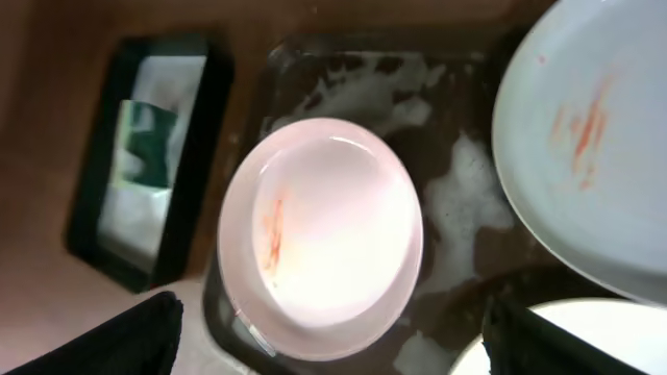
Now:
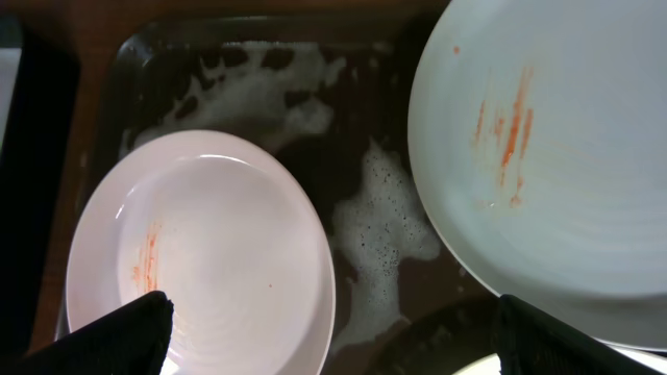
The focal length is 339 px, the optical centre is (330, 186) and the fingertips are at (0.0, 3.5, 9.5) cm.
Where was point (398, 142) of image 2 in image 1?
[484, 134]
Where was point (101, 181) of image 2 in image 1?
[248, 155]
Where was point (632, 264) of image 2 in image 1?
out of view
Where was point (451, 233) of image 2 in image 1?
[525, 209]
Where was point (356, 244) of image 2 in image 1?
[442, 213]
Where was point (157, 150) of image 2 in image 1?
[289, 132]
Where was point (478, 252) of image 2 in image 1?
[548, 225]
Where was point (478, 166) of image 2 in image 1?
[553, 155]
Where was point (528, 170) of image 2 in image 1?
[599, 160]
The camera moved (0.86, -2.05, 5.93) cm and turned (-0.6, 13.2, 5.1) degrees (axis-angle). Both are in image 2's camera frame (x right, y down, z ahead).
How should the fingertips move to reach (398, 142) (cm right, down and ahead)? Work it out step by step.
In image 1: (484, 134)
Lens distortion: small
Corrected for the turn = (484, 134) rotated by (0.6, -13.2, -5.1) degrees = (393, 125)
Disparity in y = 125 − 142 = -17 px
Pixels from centre = 125 − 186 = -61 px
Depth = (focal length × move down − pixels from centre × move ahead) / disparity = (339 × (-2.05) − (-61) × 5.93) / (-17) = (-694.95 − (-361.73)) / (-17) = -333.22 / (-17) = 19.6 cm
Right of the camera = (x − centre x) × depth / focal length = (398 − 330) × 19.6 / 339 = 3.9 cm
Down from the camera = (y − centre y) × depth / focal length = (142 − 186) × 19.6 / 339 = -2.5 cm
From the fingertips = (right, down, depth) − fingertips = (3.9, -2.5, 19.6) − (0.0, 3.5, 9.5) = (3.9, -6.0, 10.1) cm
If I closed now, would that point be between the fingertips? no
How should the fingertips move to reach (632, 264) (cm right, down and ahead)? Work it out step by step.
In image 1: out of view, so can't triangulate
Estimated depth ≈ 15.3 cm
Right of the camera ≈ 13.8 cm
Down from the camera ≈ 3.6 cm
From the fingertips = (right, down, depth) − fingertips = (13.8, 3.6, 15.3) − (0.0, 3.5, 9.5) = (13.8, 0.1, 5.8) cm
If I closed now, would that point be between the fingertips? no
